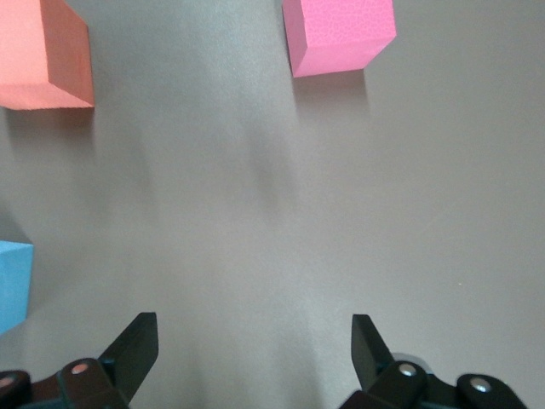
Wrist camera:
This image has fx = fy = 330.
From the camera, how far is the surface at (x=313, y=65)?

~0.243 meters

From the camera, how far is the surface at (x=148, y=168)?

~0.259 meters

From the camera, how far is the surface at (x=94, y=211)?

~0.257 meters

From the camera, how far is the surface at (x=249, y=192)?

~0.267 meters

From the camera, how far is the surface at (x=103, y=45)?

~0.251 meters

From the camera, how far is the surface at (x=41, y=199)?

~0.253 meters

